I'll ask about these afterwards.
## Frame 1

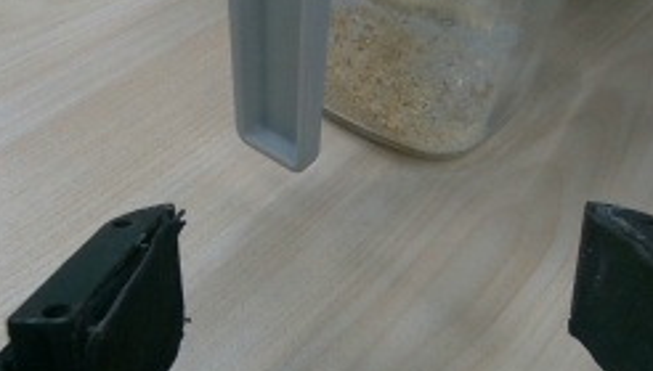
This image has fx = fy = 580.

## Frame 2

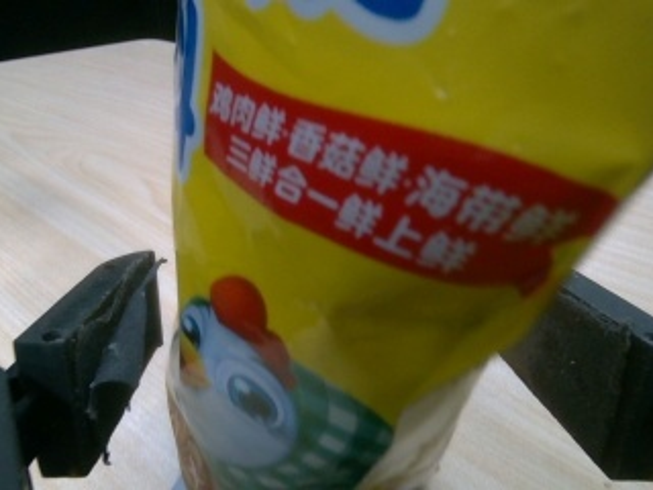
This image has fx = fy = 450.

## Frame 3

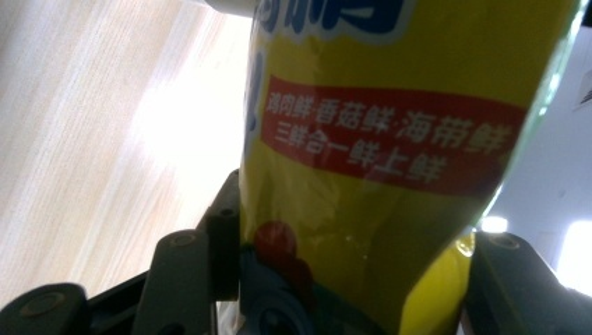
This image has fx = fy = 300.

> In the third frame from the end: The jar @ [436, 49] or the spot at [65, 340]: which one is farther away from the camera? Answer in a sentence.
I'd go with the jar @ [436, 49].
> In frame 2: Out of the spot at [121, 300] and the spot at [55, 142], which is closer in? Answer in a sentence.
The spot at [121, 300] is nearer.
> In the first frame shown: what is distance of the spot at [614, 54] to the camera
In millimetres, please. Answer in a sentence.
It's about 208 millimetres away.
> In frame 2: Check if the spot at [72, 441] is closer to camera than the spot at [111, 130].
Yes.
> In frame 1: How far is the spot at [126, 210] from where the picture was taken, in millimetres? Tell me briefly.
162 millimetres, roughly.
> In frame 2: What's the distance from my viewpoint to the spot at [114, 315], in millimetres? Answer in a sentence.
That's 72 millimetres.
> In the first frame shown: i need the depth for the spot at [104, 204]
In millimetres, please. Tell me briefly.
About 162 millimetres.
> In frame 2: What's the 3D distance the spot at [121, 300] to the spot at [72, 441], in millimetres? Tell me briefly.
23 millimetres or so.
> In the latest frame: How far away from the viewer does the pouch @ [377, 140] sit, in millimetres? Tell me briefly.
Close to 51 millimetres.
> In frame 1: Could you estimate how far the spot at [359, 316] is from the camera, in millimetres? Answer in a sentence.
The depth is 142 millimetres.
